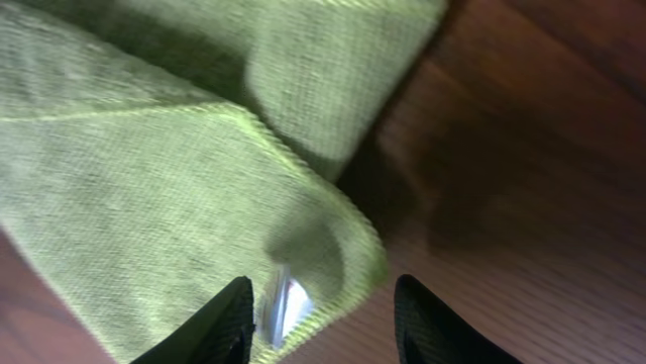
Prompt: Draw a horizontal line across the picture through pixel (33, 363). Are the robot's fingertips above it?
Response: Yes.

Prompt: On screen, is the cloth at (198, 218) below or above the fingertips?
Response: The cloth at (198, 218) appears above the fingertips in the image.

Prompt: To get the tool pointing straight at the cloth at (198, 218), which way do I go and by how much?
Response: Slide 41 mm to the left and 13 mm up.

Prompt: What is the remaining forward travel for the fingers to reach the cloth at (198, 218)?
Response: The cloth at (198, 218): 23 mm.

